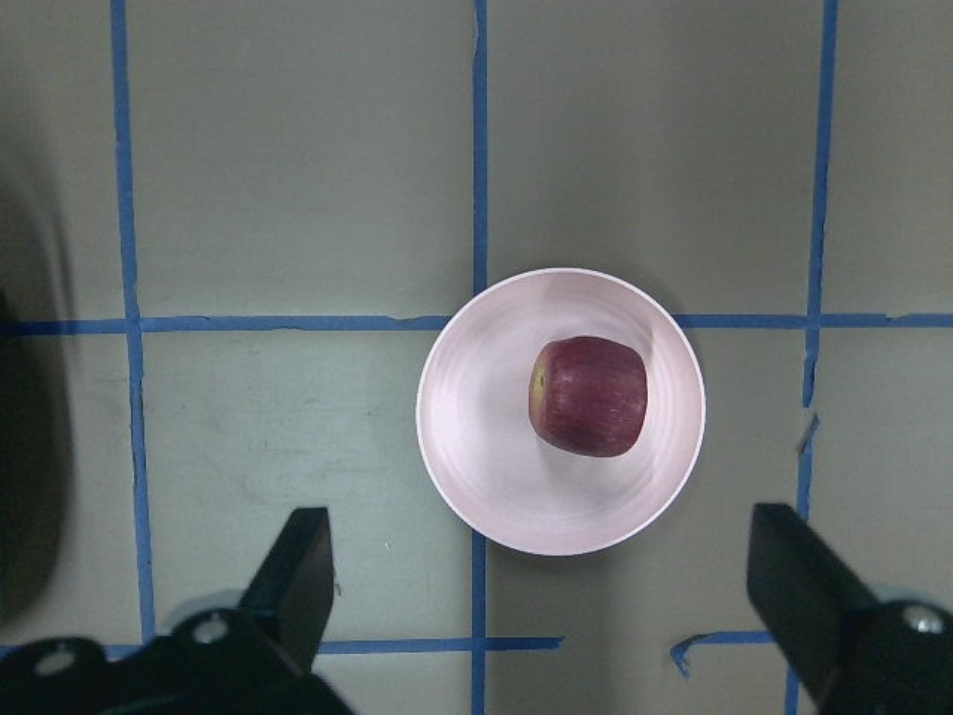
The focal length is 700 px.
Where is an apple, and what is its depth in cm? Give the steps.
Pixel: (591, 393)
Edge pixels: (576, 454), (599, 338)
Size in pixels = sqrt((599 - 576)**2 + (454 - 338)**2) = 118 px
True size ~ 7.4 cm
Depth = focal length * true size / size in pixels = 700 * 7.4 / 118 = 43.9 cm
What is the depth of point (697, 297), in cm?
49.4
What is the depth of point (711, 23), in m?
0.473
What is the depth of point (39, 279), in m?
0.473
